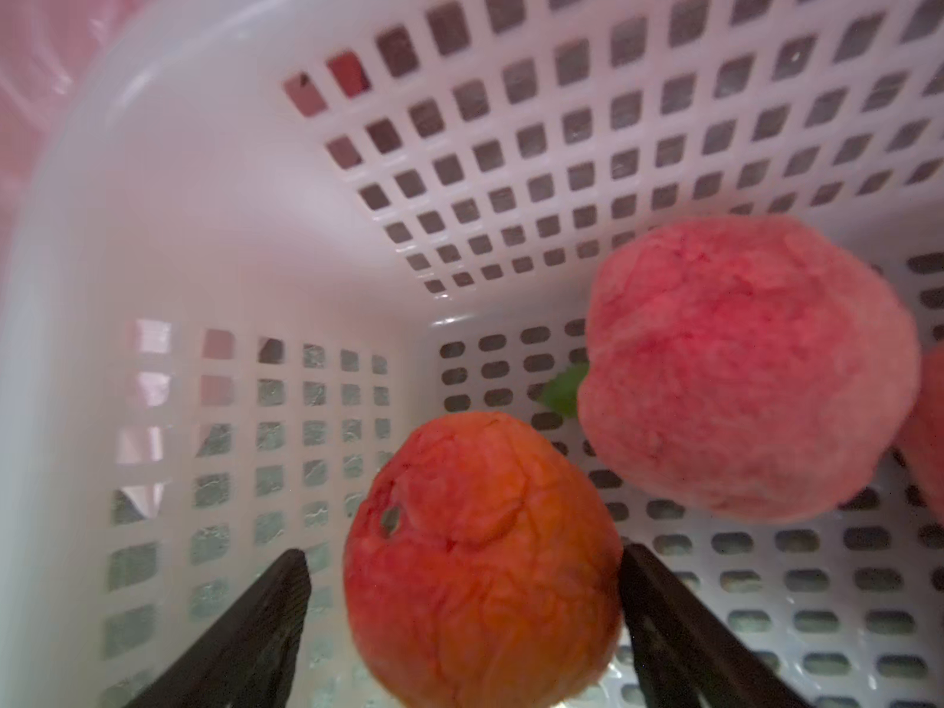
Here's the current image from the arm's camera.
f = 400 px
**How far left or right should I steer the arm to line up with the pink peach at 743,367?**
51 mm right.

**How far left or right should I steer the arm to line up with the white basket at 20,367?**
85 mm left.

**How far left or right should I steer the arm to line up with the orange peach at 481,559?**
4 mm right.

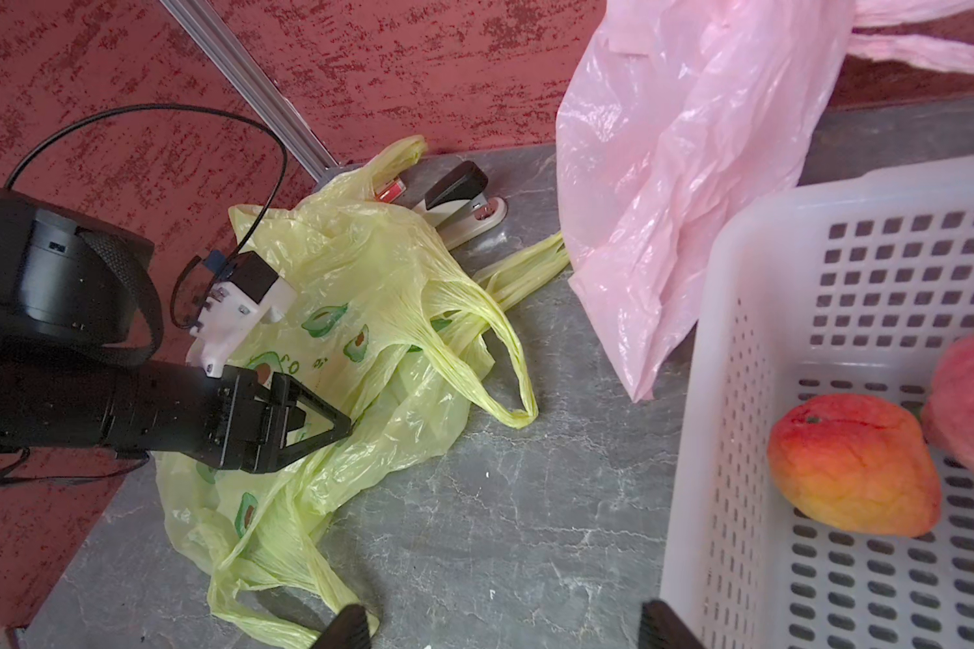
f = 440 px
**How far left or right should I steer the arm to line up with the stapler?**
41 mm left.

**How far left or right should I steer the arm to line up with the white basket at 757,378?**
143 mm right.

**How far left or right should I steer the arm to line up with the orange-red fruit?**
154 mm right.

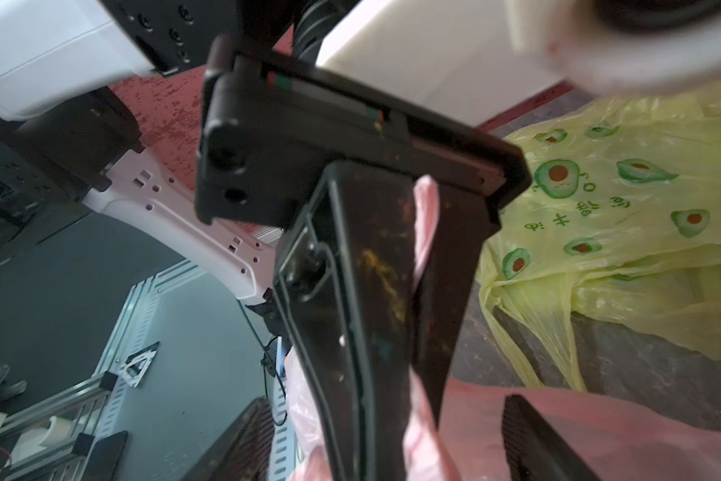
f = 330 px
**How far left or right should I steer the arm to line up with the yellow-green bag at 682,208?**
332 mm right.

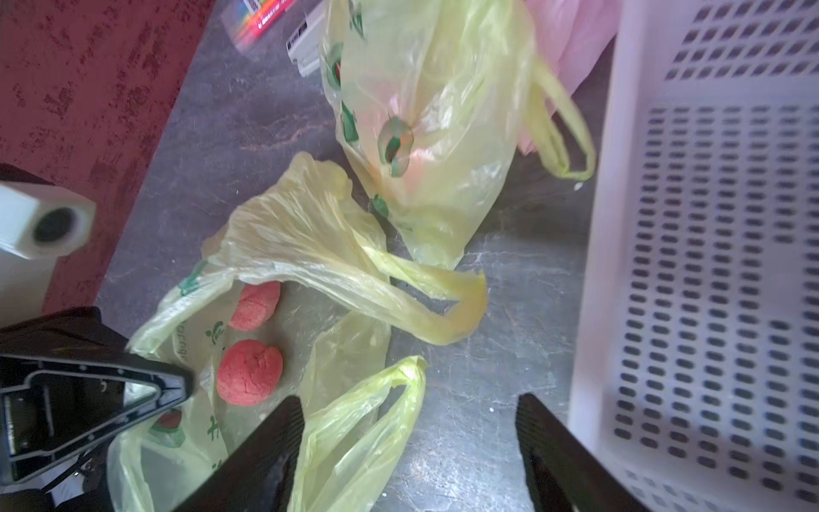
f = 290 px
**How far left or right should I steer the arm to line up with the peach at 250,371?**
154 mm left.

